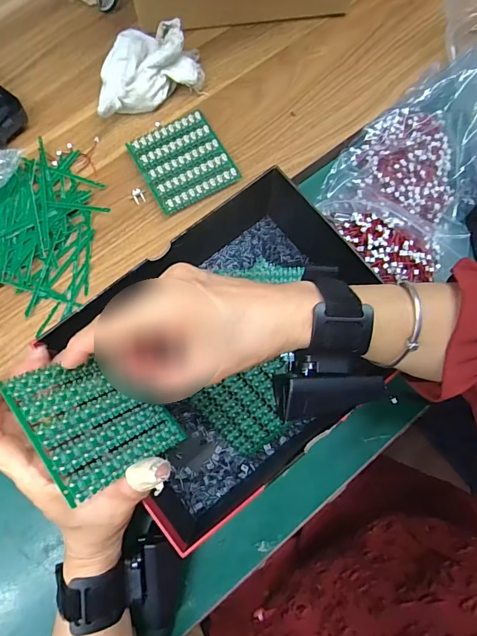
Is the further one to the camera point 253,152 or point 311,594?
point 253,152

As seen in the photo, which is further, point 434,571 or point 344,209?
point 344,209

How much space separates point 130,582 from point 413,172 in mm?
435

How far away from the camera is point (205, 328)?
23.1 cm

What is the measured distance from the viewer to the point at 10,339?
366mm

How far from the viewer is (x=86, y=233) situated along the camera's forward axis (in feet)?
1.270

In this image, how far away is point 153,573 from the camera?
30.7cm

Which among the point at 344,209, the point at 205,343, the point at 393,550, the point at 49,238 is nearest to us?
the point at 205,343

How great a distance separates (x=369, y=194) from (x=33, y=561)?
1.483ft

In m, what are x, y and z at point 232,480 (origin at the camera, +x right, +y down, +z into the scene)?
(-0.005, 0.142, 0.359)

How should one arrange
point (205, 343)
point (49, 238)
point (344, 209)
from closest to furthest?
point (205, 343) → point (49, 238) → point (344, 209)

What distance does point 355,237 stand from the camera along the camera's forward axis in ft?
1.306

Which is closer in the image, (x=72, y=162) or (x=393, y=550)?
(x=393, y=550)

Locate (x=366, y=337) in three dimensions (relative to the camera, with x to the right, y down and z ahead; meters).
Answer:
(0.076, 0.011, 0.243)

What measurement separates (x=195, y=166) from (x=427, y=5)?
0.331 m

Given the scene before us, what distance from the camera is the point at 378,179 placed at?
414mm

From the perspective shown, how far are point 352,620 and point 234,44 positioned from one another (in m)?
0.521

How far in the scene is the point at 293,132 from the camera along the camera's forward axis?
0.419 metres

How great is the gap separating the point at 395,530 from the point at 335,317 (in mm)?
182

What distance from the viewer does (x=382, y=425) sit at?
38.5 cm

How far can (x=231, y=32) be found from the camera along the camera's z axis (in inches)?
17.57

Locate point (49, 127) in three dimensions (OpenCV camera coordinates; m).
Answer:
(-0.192, -0.194, 0.418)

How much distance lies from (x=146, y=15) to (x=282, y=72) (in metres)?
0.151
